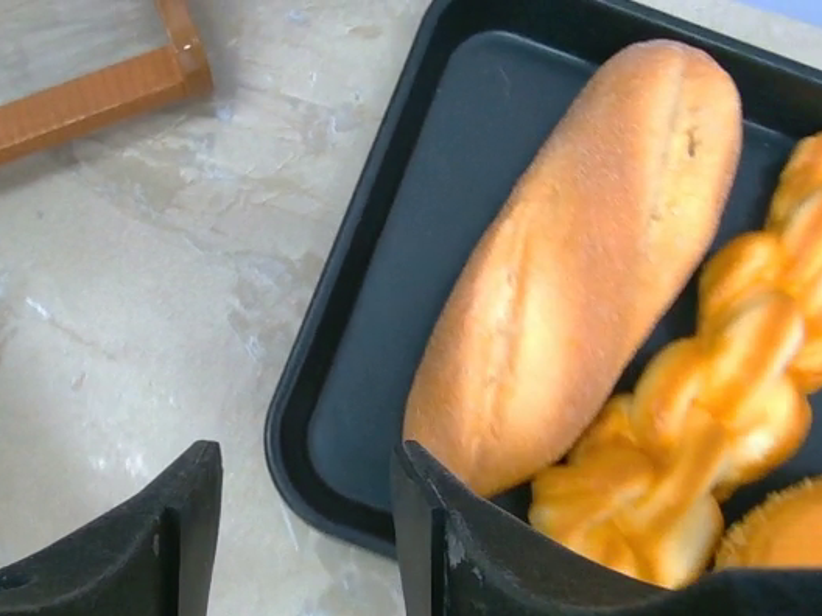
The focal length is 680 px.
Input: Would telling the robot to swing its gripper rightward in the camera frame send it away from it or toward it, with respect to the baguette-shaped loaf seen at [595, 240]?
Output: toward it
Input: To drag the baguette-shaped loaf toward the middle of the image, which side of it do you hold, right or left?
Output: left
